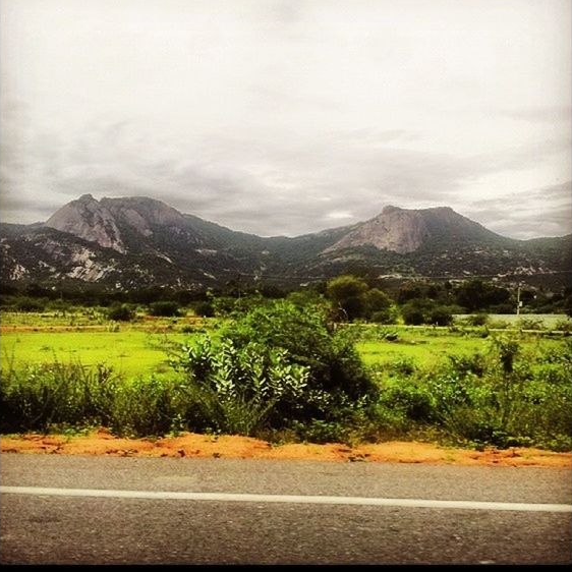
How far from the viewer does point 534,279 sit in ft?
43.2

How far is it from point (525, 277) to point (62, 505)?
40.4 ft

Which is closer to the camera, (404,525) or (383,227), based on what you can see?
(404,525)

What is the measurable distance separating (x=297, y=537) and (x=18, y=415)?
4.45m

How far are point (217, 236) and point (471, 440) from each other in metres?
8.08

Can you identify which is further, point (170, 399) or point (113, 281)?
point (113, 281)

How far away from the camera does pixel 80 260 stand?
14593 millimetres

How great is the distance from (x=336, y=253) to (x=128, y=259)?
520 centimetres

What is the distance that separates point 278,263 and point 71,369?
19.4ft

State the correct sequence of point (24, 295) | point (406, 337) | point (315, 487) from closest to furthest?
point (315, 487), point (24, 295), point (406, 337)

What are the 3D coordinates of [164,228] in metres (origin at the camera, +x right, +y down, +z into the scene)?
(-2.96, -1.40, 14.52)

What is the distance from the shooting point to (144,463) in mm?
4843

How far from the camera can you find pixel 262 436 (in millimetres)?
6228

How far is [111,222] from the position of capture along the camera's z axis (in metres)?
15.9

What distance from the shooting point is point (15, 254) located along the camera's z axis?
28.5 ft

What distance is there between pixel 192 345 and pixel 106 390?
4.01ft

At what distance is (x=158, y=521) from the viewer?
356cm

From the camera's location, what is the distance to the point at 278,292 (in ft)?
30.0

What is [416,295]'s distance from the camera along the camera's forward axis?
58.0ft

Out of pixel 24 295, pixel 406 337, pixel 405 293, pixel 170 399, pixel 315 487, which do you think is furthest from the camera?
pixel 406 337

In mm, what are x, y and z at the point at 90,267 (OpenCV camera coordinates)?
(-4967, -478, 15127)

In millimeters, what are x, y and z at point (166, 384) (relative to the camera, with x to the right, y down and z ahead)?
(-1495, 1227, 7485)
